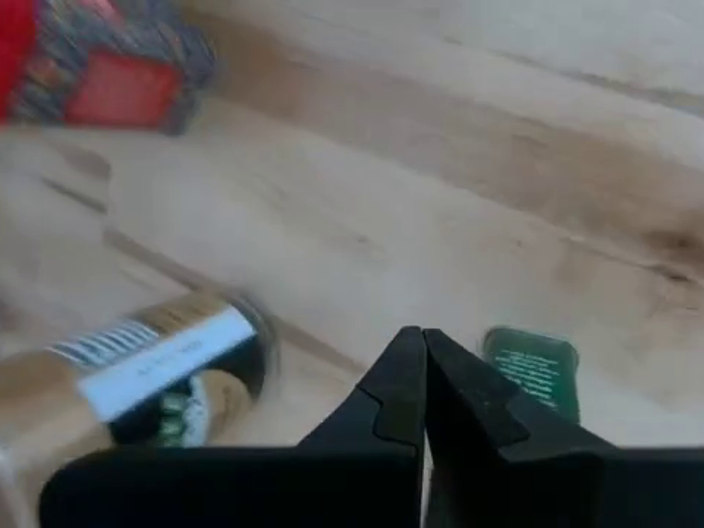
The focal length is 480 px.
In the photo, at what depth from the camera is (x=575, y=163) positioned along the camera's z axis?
14.8 cm

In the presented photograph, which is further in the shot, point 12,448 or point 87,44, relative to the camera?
point 87,44

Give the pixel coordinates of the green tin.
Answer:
(533, 365)

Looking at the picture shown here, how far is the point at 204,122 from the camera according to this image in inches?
7.97

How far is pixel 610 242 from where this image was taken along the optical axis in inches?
5.86

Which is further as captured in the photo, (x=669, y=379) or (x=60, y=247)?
(x=60, y=247)

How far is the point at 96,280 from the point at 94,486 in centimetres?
24.1

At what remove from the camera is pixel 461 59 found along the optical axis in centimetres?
15.6

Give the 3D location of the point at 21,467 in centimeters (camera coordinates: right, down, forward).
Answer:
(-7.8, 4.8, 11.5)

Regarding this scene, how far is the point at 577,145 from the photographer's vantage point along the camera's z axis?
14.7 centimetres

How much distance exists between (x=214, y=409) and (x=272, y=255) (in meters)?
0.07

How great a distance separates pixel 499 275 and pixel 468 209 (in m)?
0.03

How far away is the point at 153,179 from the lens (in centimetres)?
22.0

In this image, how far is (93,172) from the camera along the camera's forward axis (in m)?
0.23

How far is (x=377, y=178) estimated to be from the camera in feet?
0.58

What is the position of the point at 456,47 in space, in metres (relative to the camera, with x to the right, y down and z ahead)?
(0.035, -0.072, 0.156)

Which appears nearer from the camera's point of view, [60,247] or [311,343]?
[311,343]

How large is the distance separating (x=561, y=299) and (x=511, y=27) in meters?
0.09
